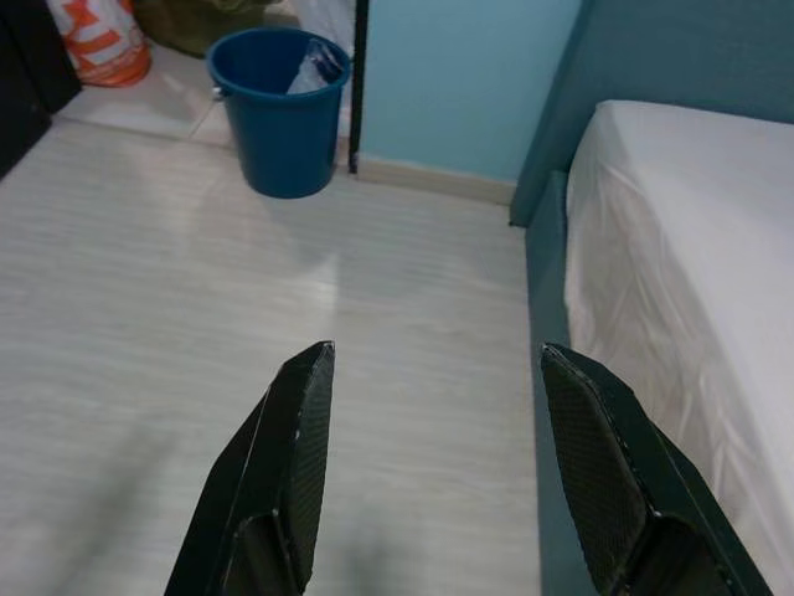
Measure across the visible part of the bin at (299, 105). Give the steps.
Real span ≈ 24.5 cm
Endpoints: (230, 126), (340, 94)
Span in the image = sqrt((340 - 230)^2 + (126 - 94)^2) = 115 px
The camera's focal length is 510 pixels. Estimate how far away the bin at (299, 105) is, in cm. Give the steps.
Distance from the camera = focal length * real span / span in the image = 510 * 24.5 / 115 = 108.7 cm
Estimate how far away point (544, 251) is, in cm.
105.1
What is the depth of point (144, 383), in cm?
87.6
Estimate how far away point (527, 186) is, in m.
1.156
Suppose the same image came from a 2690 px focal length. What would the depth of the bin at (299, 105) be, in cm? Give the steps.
Distance from the camera = focal length * real span / span in the image = 2690 * 24.5 / 115 = 573.1 cm
